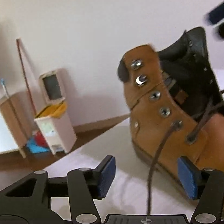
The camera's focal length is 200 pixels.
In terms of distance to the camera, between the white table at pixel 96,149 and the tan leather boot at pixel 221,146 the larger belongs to the white table.
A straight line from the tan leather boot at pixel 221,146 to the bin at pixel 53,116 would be 159.5 cm long.
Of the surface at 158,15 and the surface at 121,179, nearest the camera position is the surface at 121,179.
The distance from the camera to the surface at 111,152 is 39.8 cm.
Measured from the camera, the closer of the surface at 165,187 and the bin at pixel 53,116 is the surface at 165,187.
